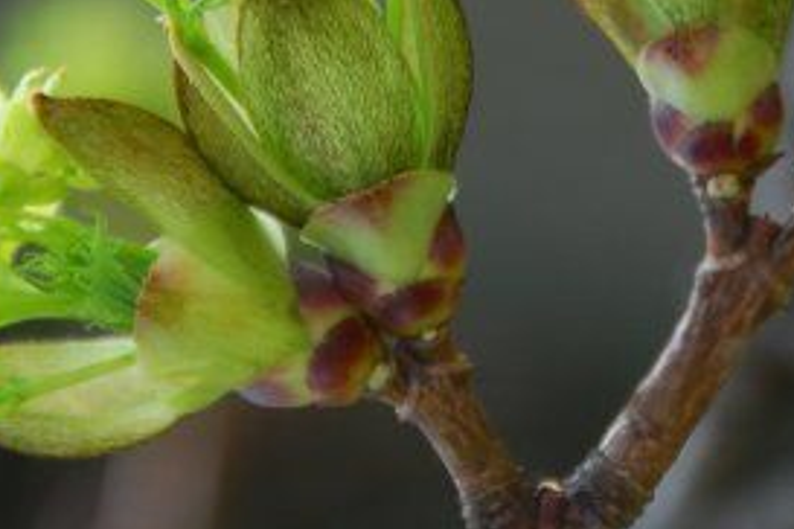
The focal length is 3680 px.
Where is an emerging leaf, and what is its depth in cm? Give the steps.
Position in the image: (164, 181)
Edges: (36, 97), (283, 280)
Size in the image = sqrt((283 - 36)**2 + (280 - 97)**2) = 307 px
True size ~ 2.2 cm
Depth = focal length * true size / size in the image = 3680 * 2.2 / 307 = 26.4 cm
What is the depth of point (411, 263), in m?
0.260
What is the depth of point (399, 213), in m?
0.259
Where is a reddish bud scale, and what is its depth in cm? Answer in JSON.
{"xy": [330, 350], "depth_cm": 26.4}
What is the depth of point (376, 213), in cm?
25.9
